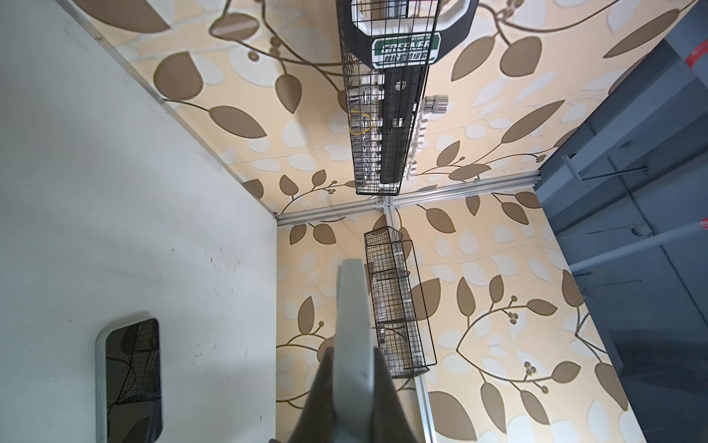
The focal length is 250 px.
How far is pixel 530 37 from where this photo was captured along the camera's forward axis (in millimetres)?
440

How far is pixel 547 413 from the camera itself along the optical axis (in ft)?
2.106

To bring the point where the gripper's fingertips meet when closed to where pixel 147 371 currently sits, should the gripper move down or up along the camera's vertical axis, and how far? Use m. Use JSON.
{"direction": "down", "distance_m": 0.134}

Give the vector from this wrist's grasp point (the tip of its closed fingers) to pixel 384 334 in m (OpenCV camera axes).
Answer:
(0.084, 0.236, 0.572)

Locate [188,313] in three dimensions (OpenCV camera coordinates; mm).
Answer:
(-278, 146, 416)

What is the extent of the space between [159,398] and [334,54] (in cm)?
55.3

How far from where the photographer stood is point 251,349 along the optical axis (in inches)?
23.31

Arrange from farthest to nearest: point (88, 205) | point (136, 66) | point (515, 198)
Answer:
1. point (515, 198)
2. point (136, 66)
3. point (88, 205)

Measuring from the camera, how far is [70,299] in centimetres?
26.2

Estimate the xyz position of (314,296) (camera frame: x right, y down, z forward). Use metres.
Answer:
(-0.130, 0.237, 0.833)

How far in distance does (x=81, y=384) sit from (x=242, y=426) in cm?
35.3

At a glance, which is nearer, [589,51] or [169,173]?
[169,173]

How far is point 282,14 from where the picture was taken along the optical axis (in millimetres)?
367

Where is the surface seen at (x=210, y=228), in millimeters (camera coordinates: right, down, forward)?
(-293, 14, 508)

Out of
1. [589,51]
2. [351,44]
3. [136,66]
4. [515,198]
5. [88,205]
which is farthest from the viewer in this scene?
[515,198]

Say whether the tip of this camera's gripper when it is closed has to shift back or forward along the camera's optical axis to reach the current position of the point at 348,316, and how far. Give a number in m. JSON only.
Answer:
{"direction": "back", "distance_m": 0.019}

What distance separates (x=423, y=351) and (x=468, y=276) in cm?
26.5

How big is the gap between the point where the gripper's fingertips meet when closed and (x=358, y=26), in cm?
27.6

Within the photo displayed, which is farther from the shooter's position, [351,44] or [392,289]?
[392,289]

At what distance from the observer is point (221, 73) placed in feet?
1.417

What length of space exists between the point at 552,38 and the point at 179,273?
75.8 centimetres

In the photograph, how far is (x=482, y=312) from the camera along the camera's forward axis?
2.457 ft

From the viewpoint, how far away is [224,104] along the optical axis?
0.486 m

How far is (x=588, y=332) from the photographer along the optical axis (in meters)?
0.696

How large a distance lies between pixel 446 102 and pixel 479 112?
1.091ft

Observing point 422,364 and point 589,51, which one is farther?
point 422,364

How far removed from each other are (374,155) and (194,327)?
1.359ft
